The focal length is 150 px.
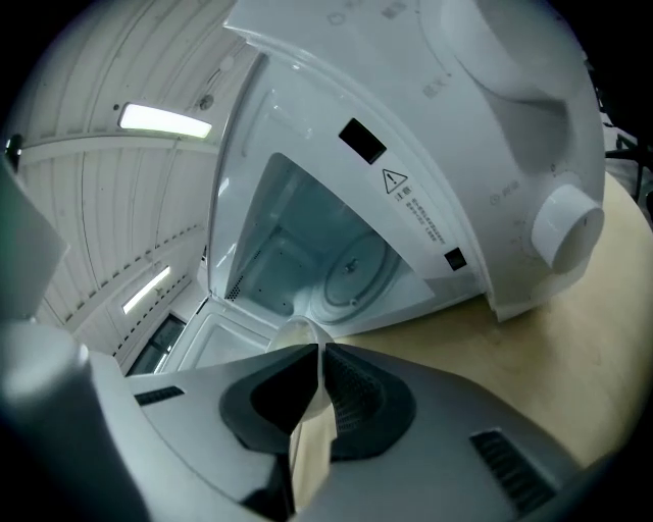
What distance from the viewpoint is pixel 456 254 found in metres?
0.092

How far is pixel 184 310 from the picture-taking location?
329.2cm

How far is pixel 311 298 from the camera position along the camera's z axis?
1.243ft

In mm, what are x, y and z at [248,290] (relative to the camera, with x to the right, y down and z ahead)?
(-159, 47, 307)

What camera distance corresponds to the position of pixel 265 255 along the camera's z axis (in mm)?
380

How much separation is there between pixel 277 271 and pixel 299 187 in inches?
8.50

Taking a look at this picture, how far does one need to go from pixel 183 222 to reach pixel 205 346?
3.667 meters

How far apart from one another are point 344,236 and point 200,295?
5.096 meters

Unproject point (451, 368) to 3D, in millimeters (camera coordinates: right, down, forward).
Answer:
(133, 105, 115)

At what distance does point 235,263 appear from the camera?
7.05 inches

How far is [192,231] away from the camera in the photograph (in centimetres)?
287.6

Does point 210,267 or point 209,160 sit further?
point 209,160

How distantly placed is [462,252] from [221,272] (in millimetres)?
256

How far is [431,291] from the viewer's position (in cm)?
13.7

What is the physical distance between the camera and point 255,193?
9.5 centimetres

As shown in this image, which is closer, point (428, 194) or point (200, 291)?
point (428, 194)

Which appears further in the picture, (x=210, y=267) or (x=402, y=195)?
(x=210, y=267)
